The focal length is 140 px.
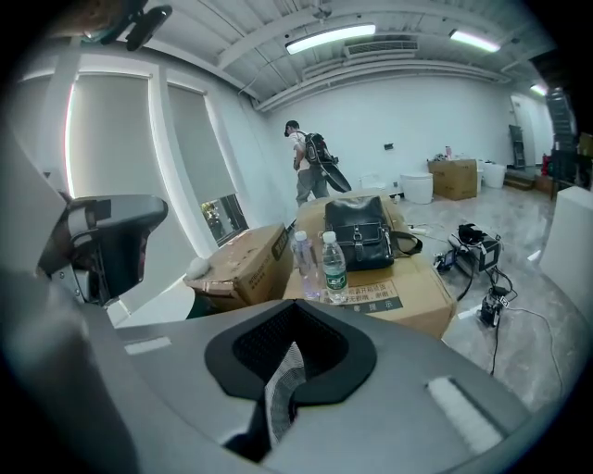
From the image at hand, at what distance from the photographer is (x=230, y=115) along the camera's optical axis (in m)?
1.449

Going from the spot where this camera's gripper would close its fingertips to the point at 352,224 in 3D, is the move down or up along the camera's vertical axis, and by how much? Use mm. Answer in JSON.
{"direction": "up", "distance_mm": 84}

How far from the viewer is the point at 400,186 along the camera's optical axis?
2.181m

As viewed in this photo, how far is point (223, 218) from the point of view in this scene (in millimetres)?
1718

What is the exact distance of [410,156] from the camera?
1.958 m

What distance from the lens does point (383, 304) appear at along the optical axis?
331 millimetres

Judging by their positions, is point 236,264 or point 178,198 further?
point 178,198

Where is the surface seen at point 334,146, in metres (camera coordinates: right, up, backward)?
(0.696, 1.611, -2.329)

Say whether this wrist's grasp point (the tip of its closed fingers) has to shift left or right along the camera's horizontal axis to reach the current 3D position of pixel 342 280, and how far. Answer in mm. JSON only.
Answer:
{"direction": "right", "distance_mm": 128}

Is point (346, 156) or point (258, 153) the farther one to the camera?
point (346, 156)

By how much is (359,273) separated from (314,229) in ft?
0.944

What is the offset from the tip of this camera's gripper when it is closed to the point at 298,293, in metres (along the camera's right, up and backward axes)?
(0.011, -0.162, -0.374)

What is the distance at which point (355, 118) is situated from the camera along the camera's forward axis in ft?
6.544

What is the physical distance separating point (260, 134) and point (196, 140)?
1268 mm

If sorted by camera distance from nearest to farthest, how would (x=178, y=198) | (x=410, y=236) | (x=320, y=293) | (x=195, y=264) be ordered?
(x=320, y=293) < (x=410, y=236) < (x=195, y=264) < (x=178, y=198)

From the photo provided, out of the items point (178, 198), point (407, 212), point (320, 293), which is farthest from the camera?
point (407, 212)

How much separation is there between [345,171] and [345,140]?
1.934 ft

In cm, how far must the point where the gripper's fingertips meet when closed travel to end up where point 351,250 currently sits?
40.3

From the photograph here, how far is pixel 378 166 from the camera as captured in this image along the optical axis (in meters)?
2.233

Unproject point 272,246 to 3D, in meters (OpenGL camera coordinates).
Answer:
(-0.152, -0.084, -0.850)

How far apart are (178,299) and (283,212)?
83.04 inches

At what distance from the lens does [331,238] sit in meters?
0.341

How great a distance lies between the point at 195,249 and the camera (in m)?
1.118

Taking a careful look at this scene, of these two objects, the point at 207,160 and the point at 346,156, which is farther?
the point at 346,156

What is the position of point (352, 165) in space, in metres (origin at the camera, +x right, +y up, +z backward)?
(1.026, 1.269, -2.375)

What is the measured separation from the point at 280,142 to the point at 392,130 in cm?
215.5

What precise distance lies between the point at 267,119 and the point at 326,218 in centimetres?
305.3
